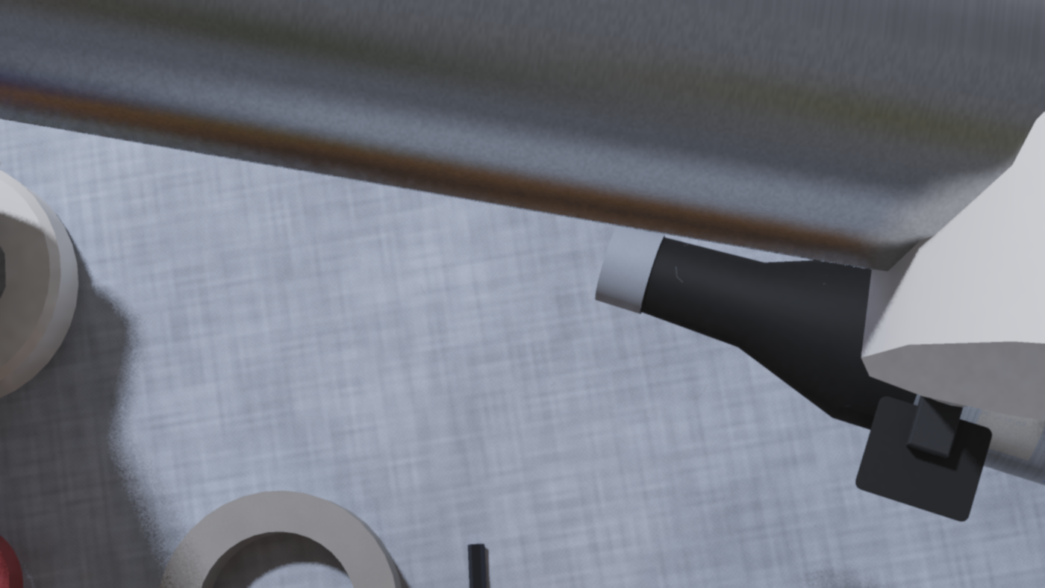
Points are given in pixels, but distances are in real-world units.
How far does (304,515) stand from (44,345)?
6.06 inches

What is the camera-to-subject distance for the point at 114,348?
81.1 centimetres

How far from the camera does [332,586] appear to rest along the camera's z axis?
2.578 feet

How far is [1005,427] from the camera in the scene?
1.781 ft

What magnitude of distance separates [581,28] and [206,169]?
1.978ft

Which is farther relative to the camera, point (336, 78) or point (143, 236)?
point (143, 236)

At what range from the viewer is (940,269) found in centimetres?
26.2

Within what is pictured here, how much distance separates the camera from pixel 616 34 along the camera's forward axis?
0.248 m

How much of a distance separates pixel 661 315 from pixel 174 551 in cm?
30.8

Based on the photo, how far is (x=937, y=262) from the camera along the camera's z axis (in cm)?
26.3

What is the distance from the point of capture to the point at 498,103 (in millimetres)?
252

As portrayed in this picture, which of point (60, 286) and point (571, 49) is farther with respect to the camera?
point (60, 286)

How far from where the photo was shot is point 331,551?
30.12 inches

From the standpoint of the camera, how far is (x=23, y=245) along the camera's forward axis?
30.97 inches

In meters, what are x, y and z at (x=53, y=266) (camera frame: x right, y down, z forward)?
(-0.227, -0.013, 0.785)

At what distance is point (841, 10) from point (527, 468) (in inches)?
22.04

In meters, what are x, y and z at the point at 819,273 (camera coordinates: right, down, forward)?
(0.103, -0.007, 0.564)

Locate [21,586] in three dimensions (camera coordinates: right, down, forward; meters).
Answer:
(-0.244, 0.143, 0.790)

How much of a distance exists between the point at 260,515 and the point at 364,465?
2.28 inches

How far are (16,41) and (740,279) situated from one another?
1.168ft
